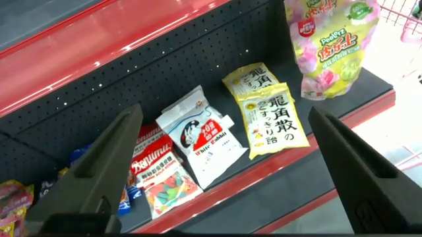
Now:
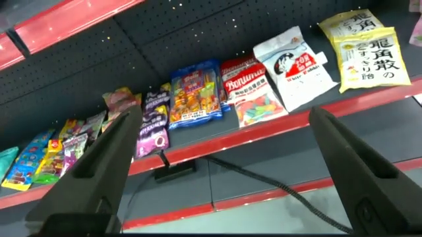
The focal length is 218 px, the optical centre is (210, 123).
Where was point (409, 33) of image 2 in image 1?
[299, 88]
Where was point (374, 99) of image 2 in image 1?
[283, 160]
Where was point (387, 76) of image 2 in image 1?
[288, 138]
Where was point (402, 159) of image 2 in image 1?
[326, 191]
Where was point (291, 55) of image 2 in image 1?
[196, 123]
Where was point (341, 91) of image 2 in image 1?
[251, 158]
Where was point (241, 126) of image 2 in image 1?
[153, 217]
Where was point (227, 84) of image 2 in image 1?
[133, 165]
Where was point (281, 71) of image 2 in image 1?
[188, 143]
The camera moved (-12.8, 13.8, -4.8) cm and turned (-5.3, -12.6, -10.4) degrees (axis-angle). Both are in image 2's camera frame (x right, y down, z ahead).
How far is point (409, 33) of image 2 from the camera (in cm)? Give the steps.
Same point in image 1: (299, 88)
Lens distortion: small
Without the rotation = (299, 88) rotated by (5.3, 12.6, 10.4) degrees = (372, 85)
Parallax in y = 85 - 33 = 52 px
Pixels from centre = 85 - 123 = -38 px
Depth = (focal length × move down - pixels from centre × move ahead) / parallax = (218 × 13.8 - (-38) × (-4.8)) / 52 = (3008.4 - 182.4) / 52 = 2826 / 52 = 54.3 cm
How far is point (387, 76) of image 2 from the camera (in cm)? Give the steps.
Same point in image 1: (288, 138)
Lens distortion: small
Without the rotation = (288, 138) rotated by (5.3, 12.6, 10.4) degrees = (344, 138)
Parallax in y = 138 - 76 = 62 px
Pixels from centre = 138 - 123 = 15 px
Depth = (focal length × move down - pixels from centre × move ahead) / parallax = (218 × 13.8 - 15 × (-4.8)) / 62 = (3008.4 - (-72)) / 62 = 3080.4 / 62 = 49.7 cm
